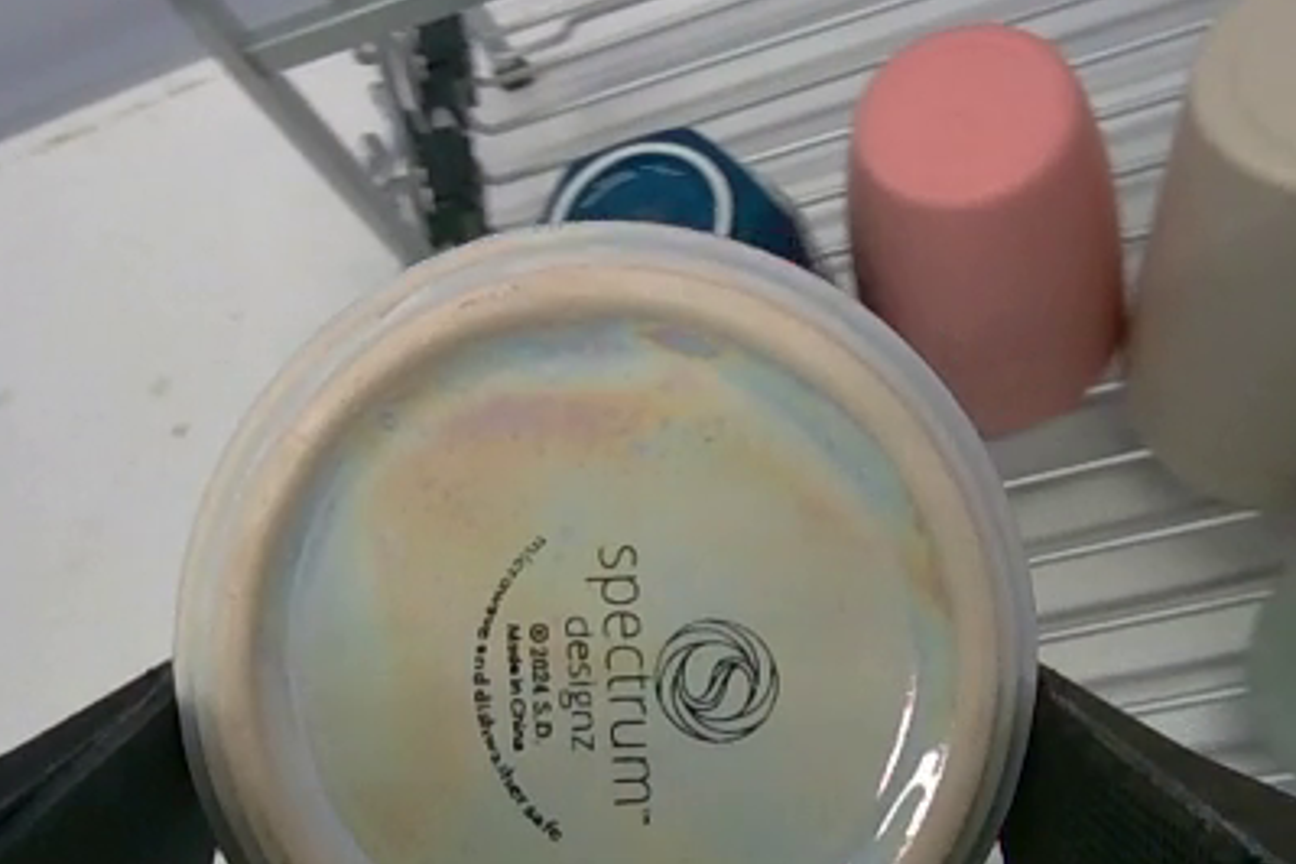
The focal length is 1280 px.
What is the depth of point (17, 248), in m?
0.621
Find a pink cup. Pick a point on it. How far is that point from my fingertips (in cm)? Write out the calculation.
Where the fingertips would meet: at (601, 641), depth ≈ 14.9 cm
Pink cup: at (982, 190), depth ≈ 29.2 cm
Forward = object depth - fingertip depth = 29.2 - 14.9 = 14.3 cm
Right of the fingertips ≈ 8.6 cm
Down from the fingertips ≈ -8.6 cm
Distance = √(forward² + right² + down²) = √(14.3² + 8.6² + (-8.6)²) = 18.8 cm
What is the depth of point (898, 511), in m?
0.121
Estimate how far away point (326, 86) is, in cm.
59.1
